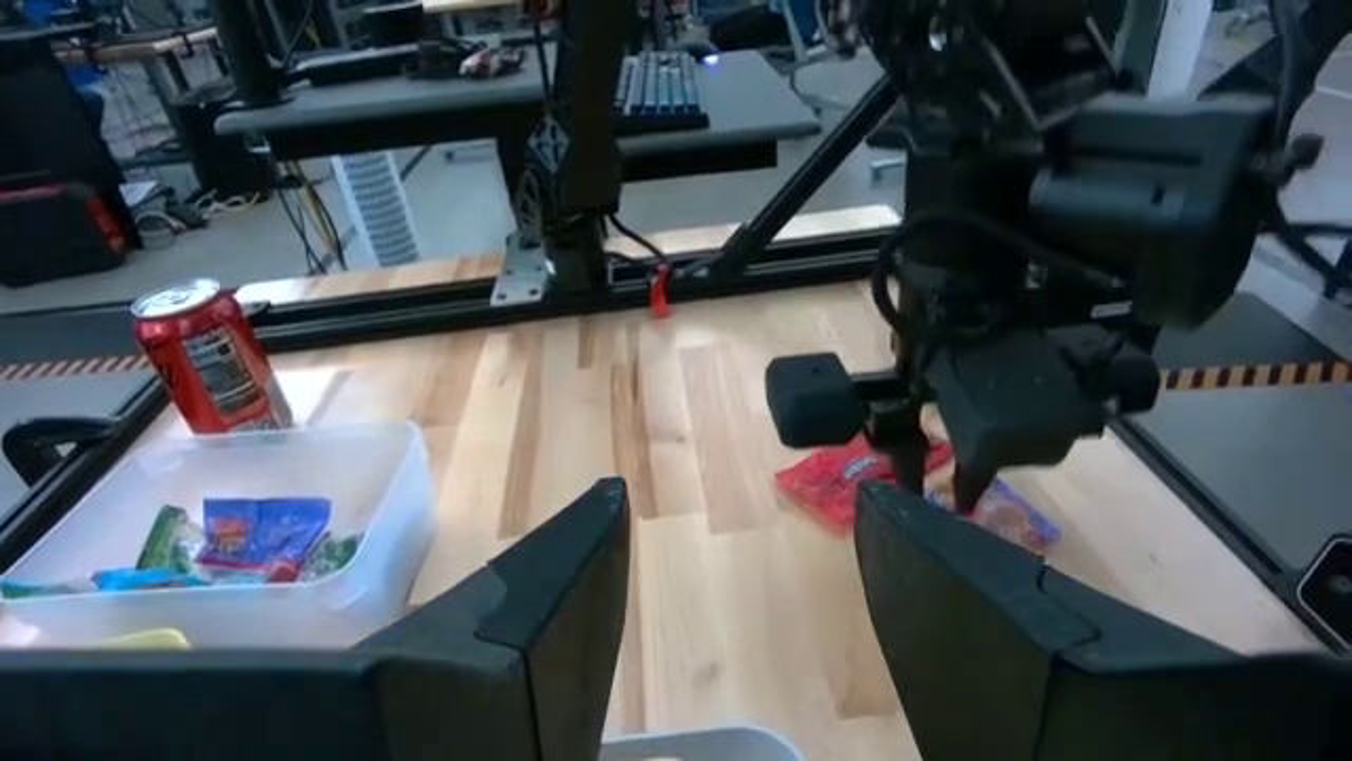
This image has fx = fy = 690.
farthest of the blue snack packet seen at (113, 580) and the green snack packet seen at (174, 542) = green snack packet
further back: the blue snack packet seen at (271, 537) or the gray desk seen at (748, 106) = gray desk
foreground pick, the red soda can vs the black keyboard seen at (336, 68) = red soda can
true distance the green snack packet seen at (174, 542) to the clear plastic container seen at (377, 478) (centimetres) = 12.3
